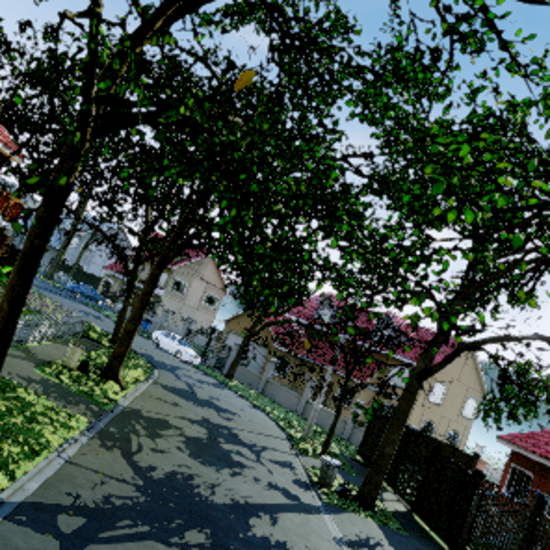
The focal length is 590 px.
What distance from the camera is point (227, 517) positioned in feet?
45.1

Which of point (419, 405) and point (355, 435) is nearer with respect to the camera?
point (355, 435)

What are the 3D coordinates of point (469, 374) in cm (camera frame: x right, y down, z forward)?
(1495, 769, 5306)

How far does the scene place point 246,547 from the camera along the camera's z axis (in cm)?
1255

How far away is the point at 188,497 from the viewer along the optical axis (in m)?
13.8

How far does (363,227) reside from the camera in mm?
17285

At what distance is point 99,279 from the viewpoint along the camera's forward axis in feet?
242

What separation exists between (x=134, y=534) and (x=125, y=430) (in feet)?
21.7

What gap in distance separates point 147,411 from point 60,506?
1064 centimetres

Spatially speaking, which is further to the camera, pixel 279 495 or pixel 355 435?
pixel 355 435

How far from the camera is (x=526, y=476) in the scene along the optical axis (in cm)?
2954

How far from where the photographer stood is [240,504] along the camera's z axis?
15.2 metres

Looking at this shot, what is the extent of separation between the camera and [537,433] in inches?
1226

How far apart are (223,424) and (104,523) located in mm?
14845

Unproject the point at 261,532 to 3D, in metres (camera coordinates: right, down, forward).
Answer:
(-0.47, 5.60, 13.92)

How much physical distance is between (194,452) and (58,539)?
30.5ft

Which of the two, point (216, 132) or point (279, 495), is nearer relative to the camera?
point (216, 132)

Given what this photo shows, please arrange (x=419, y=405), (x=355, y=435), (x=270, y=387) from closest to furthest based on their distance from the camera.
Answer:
1. (x=355, y=435)
2. (x=270, y=387)
3. (x=419, y=405)

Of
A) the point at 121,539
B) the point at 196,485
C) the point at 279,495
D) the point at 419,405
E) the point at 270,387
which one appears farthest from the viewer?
the point at 419,405

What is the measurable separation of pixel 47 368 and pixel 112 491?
27.9 feet

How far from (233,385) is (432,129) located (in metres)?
35.5

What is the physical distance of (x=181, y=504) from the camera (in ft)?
42.9

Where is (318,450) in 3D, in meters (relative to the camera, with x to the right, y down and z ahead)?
(1.66, 7.92, 29.15)
